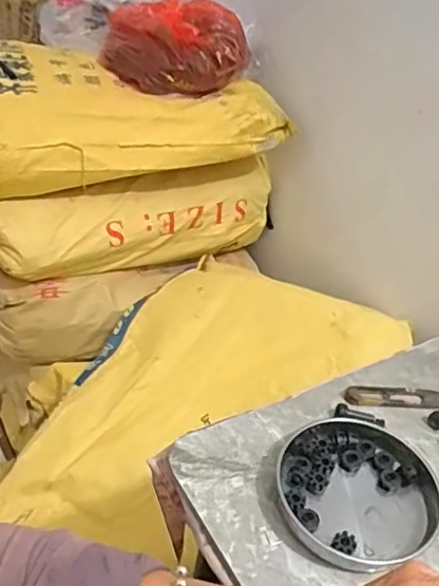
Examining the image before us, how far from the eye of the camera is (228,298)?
45.61 inches

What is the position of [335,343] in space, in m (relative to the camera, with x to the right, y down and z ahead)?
(0.209, 0.094, 1.064)

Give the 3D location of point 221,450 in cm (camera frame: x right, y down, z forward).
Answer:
(0.2, 14.7, 54.0)

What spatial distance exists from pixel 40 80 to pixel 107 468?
2.301 feet

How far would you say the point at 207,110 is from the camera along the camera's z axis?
117.6 centimetres

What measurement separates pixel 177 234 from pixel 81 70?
1.170 feet

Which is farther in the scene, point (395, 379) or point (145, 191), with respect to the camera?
point (145, 191)

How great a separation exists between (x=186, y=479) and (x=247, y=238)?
938 mm

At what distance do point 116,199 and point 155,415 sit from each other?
0.434m

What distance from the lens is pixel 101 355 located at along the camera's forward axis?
1.187 metres

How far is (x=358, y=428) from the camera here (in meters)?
0.556

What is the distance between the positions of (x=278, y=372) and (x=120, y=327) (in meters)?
0.350

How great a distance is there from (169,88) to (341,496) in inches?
34.88

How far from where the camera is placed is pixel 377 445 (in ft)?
1.799

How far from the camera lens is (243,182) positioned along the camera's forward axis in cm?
132.6

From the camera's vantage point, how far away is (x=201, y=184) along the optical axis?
1.271 m

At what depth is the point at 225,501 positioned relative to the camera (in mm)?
499

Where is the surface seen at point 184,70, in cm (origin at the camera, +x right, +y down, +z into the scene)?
(-6.5, -41.2, 116.0)

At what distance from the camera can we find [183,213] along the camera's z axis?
4.126 feet

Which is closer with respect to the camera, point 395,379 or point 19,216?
point 395,379
